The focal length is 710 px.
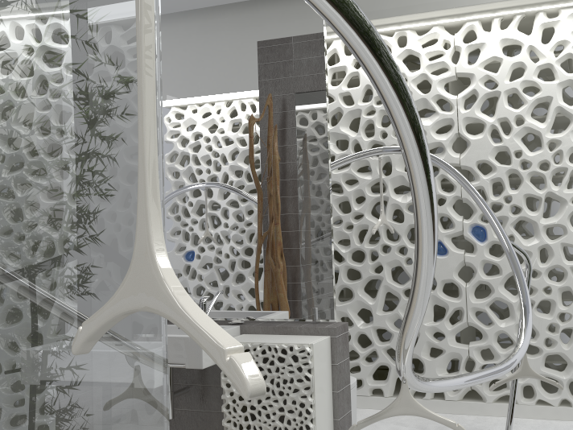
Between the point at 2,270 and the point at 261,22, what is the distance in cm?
260

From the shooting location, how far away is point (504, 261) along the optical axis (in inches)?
216

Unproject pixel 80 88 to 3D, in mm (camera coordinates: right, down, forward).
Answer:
(-526, -322, 1829)

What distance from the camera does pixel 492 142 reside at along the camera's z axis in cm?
555

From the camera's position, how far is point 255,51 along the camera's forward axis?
3.86 m

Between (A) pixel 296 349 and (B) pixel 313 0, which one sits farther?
(A) pixel 296 349

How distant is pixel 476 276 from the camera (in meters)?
5.58

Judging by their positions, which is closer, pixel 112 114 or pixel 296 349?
pixel 112 114

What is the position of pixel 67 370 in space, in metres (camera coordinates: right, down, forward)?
(-0.53, 0.37, 1.76)

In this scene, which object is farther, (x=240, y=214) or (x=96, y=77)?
(x=240, y=214)

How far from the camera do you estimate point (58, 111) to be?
175 cm

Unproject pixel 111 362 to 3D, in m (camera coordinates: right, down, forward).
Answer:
(-0.46, 0.39, 1.91)

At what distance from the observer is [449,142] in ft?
18.6

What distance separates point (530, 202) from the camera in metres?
6.50

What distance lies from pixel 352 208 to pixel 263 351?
2511 mm

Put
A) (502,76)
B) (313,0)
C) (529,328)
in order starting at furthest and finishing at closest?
(502,76) > (529,328) > (313,0)

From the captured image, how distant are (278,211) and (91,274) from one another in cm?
201

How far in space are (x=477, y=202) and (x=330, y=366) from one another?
1.67 metres

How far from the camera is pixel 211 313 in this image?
13.0 feet

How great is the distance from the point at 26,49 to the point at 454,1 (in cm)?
423

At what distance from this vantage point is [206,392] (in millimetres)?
3812

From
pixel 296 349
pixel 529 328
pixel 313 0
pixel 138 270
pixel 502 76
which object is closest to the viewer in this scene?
pixel 138 270

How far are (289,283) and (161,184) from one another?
67.7 inches
